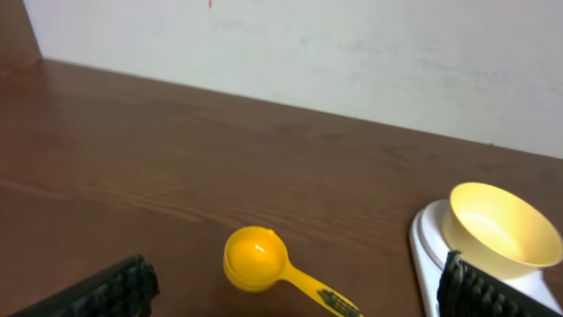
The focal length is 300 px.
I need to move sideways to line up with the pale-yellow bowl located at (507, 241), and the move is 25 centimetres to the right.
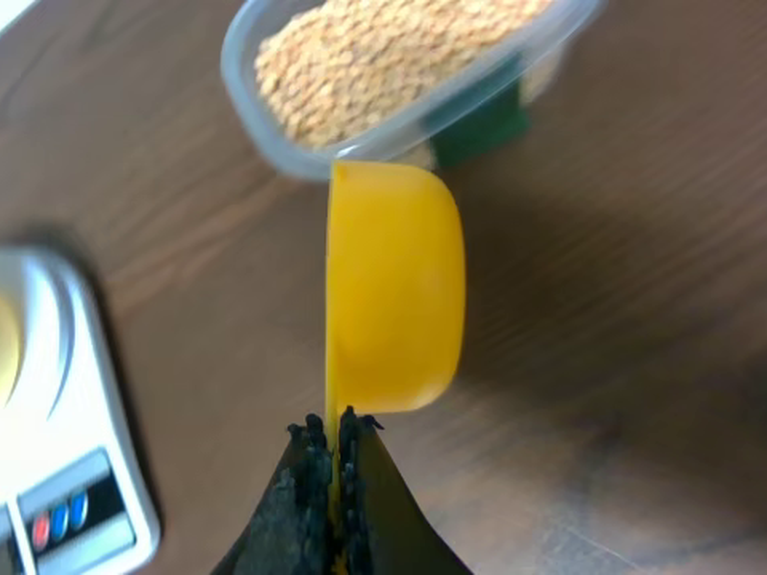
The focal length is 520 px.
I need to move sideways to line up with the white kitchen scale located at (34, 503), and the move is 16 centimetres to the left.
